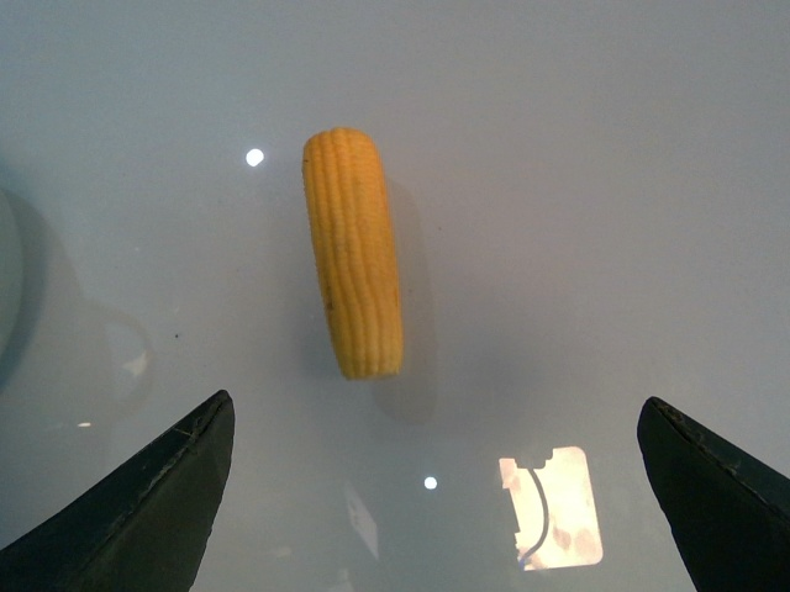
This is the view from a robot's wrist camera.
Q: Does the corn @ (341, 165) lie left or right of the jaws?
A: Left
Q: Along the approach direction, how far is the corn past the fingertips?
A: Approximately 20.9 centimetres
